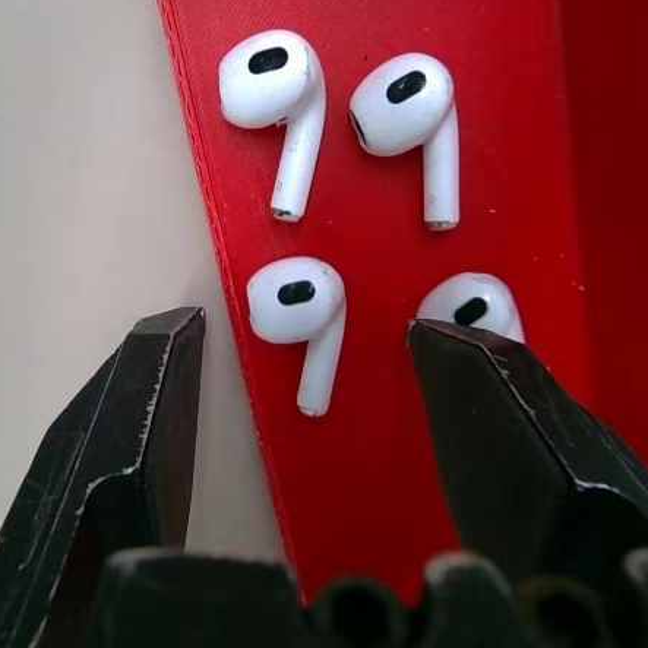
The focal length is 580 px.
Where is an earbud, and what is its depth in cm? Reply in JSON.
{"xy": [271, 84], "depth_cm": 9.3}
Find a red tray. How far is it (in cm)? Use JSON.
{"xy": [571, 47], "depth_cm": 10.6}
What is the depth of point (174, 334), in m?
0.09
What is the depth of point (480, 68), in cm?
10.6
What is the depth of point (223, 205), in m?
0.11
